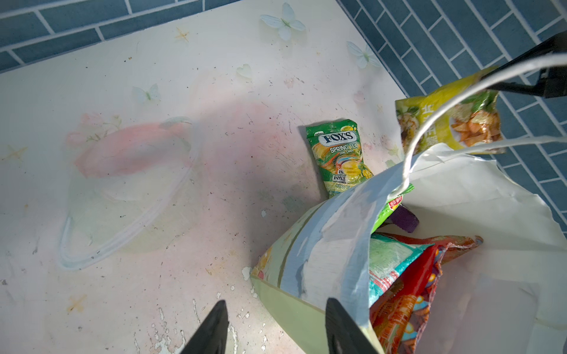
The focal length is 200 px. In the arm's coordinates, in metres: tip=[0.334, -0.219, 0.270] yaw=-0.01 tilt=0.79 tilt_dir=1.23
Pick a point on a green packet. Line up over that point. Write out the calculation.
Green packet: at (333, 138)
Spot straight below the gripper: (228, 264)
Error right in the image ~ 0.199 m
Error up in the image ~ 0.233 m
Image right, in the arm's axes = (cos(yaw), sin(yaw)) = (cos(-0.01), sin(-0.01)) = (1.000, -0.010)
Image up, in the arm's axes = (-sin(yaw), cos(yaw)) = (0.010, 1.000)
Move = error right * image right + error up * image up = 0.199 * (1.000, -0.010) + 0.233 * (0.010, 1.000) = (0.201, 0.231) m
New position = tip + move = (0.334, -0.219) + (0.201, 0.231) = (0.535, 0.012) m
Distance to move = sqrt(0.201**2 + 0.231**2) = 0.306 m
Already lined up (within 0.02 m)? 0.306 >= 0.02, so no
